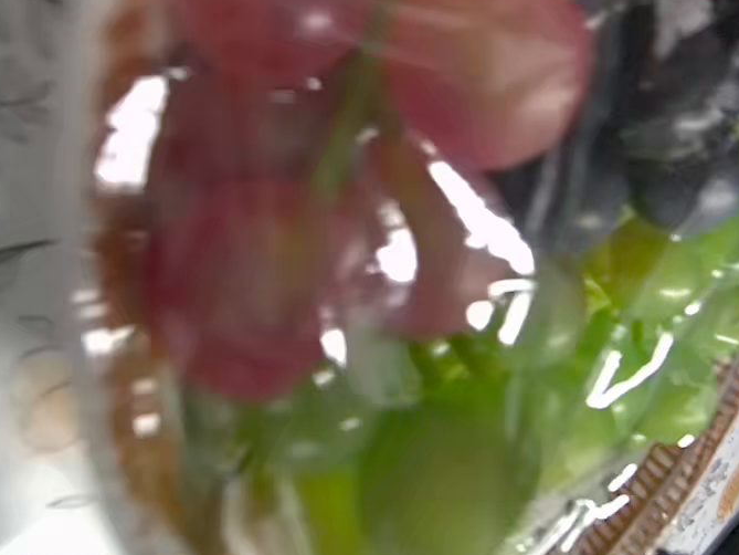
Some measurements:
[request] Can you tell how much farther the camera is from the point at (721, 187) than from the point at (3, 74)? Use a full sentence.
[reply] Subtracting the depth of the point at (3, 74) from that of the point at (721, 187) gives 2.0 centimetres.
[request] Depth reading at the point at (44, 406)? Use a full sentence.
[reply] The picture puts the point at (44, 406) at a depth of 10.3 centimetres.
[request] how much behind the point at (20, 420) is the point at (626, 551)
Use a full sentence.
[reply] The point at (626, 551) sits deeper in the scene than the point at (20, 420), by 7.2 centimetres.
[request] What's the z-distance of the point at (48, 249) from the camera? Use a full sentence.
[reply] From the lens, the point at (48, 249) is about 9.4 centimetres away.
